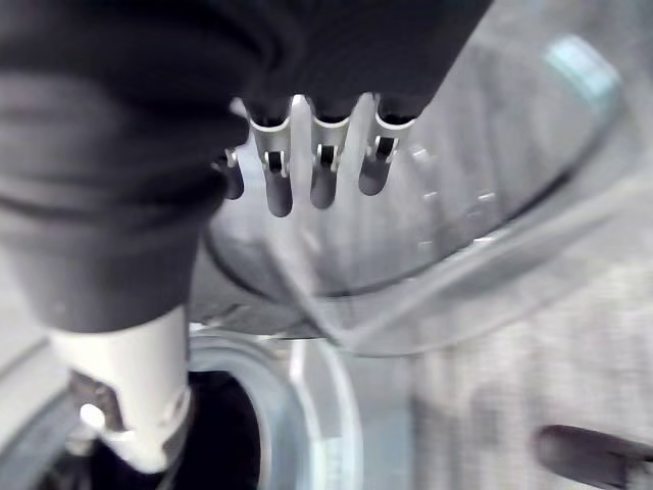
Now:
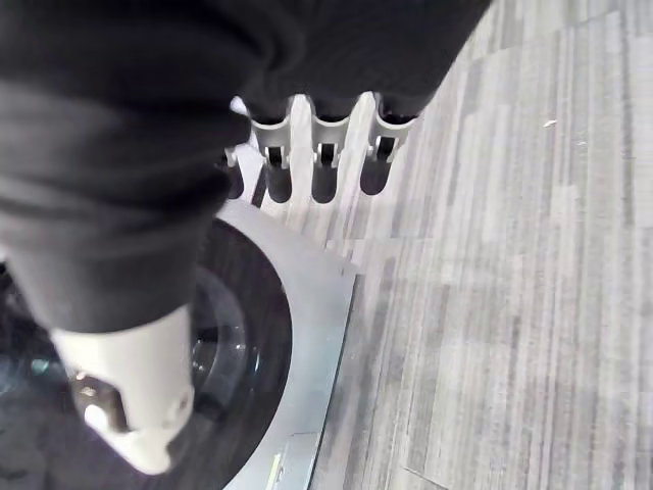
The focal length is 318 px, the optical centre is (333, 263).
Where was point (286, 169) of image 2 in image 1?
on the gripper
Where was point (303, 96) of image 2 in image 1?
on the gripper
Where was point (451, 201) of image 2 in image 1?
moved
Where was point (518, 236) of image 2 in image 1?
moved
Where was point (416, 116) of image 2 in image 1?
on the gripper
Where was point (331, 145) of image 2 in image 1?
on the gripper
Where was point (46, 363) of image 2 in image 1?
out of view
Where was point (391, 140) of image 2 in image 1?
on the gripper
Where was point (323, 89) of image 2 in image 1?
on the gripper
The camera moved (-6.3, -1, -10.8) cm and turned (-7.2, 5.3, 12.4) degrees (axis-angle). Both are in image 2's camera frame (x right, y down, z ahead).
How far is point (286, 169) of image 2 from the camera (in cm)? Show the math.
In image 1: it moves with the camera, so can't triangulate
Depth: about 16.9 cm
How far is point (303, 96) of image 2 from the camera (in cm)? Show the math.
In image 1: it moves with the camera, so can't triangulate
Depth: about 8.2 cm
